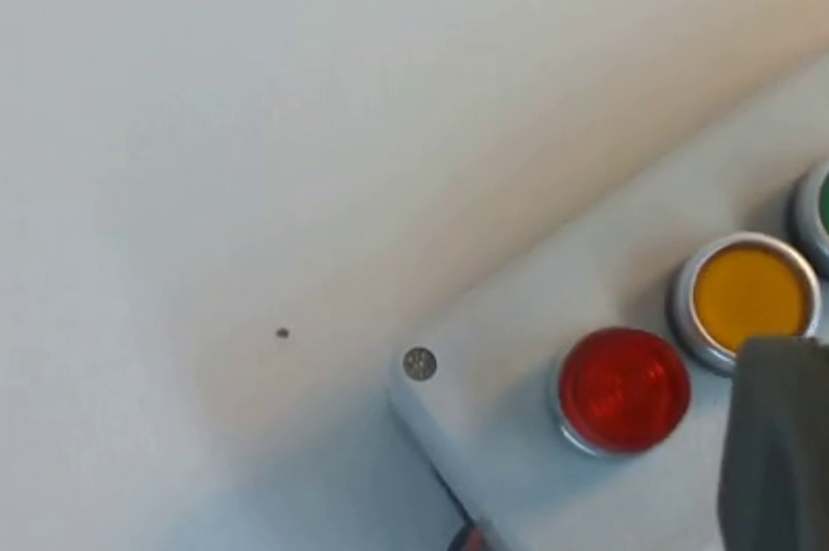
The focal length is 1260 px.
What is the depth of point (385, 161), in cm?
35.2
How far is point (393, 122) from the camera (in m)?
0.354
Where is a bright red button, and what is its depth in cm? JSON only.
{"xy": [625, 387], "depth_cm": 24.8}
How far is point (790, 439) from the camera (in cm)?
9.7
